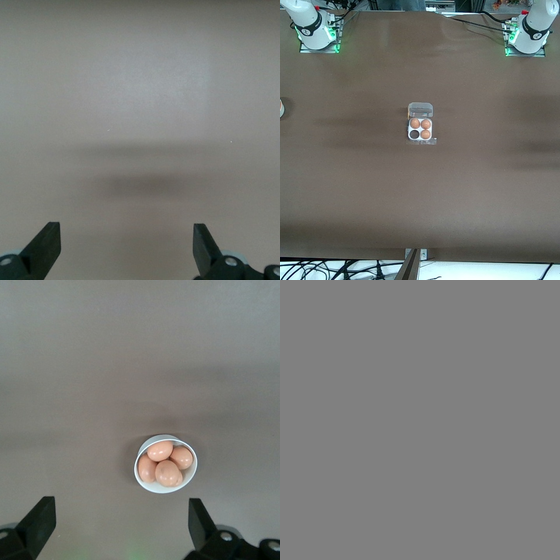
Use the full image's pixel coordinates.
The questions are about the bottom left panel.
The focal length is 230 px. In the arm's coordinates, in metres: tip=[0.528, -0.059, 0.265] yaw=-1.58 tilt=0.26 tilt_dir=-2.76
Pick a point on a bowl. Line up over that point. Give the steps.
Bowl: at (151, 485)
Where the gripper would land: (116, 403)
Gap right in the image ≈ 0.058 m
Gap up in the image ≈ -0.152 m
Image right, in the arm's axes = (cos(yaw), sin(yaw)) = (cos(-1.58), sin(-1.58)) = (-0.009, -1.000)
Image up, in the arm's axes = (-sin(yaw), cos(yaw)) = (1.000, -0.009)
Move = gap right * image right + gap up * image up = 0.058 * (-0.009, -1.000) + (-0.152) * (1.000, -0.009) = (-0.153, -0.057) m
New position = tip + move = (0.528, -0.059) + (-0.153, -0.057) = (0.375, -0.116) m
Distance to move = sqrt((-0.153)^2 + (-0.057)^2) = 0.163 m
Lined up before moving (within 0.02 m)? 0.163 >= 0.02, so no
